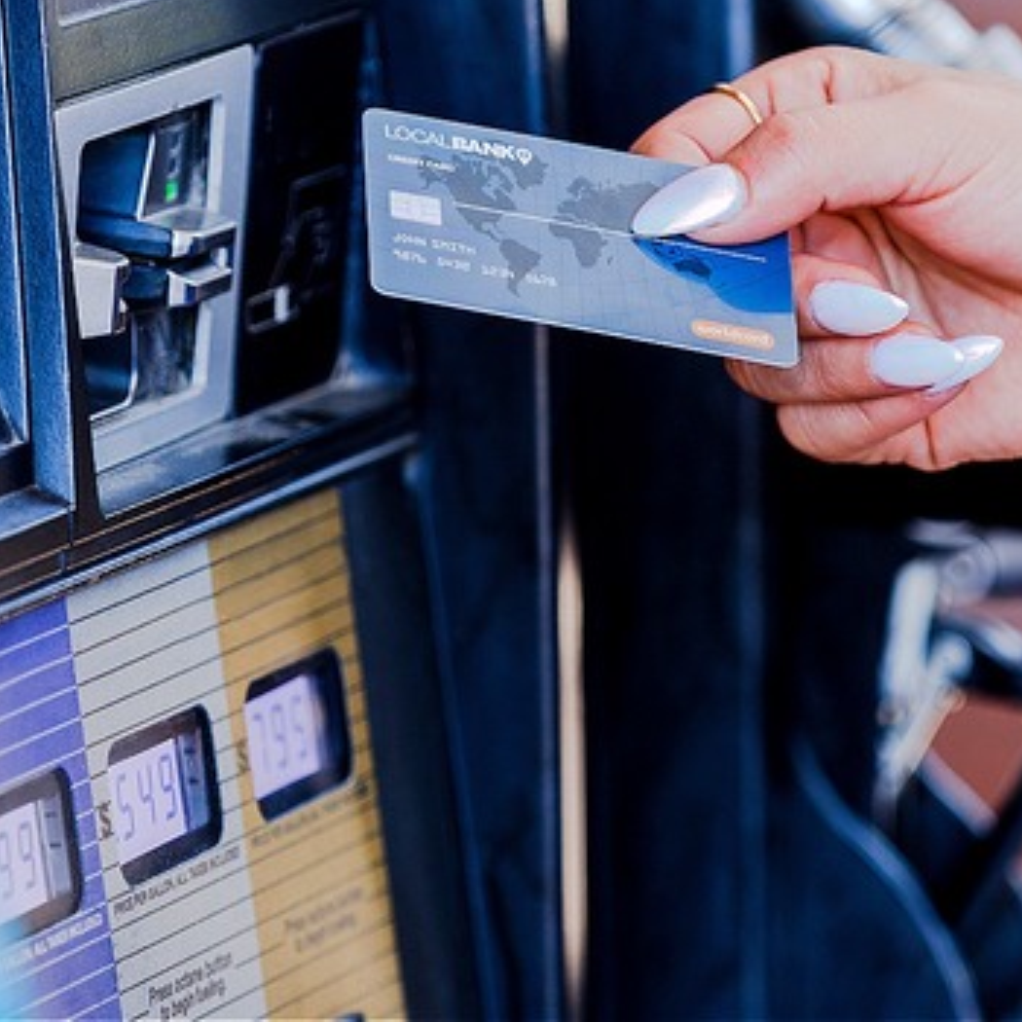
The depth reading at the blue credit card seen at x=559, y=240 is 77.3 centimetres.
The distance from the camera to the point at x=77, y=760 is 76.8 centimetres.
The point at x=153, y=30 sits 78.5 centimetres from the camera.
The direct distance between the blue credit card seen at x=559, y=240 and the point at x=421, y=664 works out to 12.7 centimetres.
